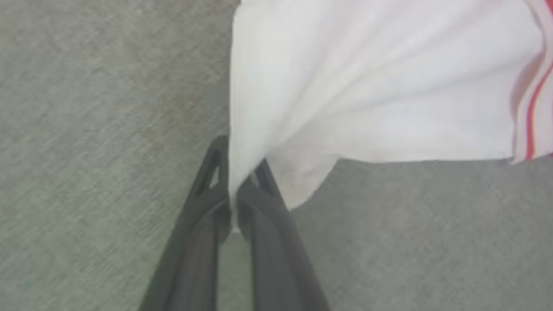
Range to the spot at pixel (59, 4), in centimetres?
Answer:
~11 cm
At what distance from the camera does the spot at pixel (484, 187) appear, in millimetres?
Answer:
~140 mm
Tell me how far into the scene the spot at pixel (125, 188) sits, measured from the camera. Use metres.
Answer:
~0.11 m
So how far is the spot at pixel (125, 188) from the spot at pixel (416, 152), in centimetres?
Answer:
~11 cm
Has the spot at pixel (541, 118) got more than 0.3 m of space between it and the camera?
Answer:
no
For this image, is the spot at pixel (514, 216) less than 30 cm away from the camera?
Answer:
yes
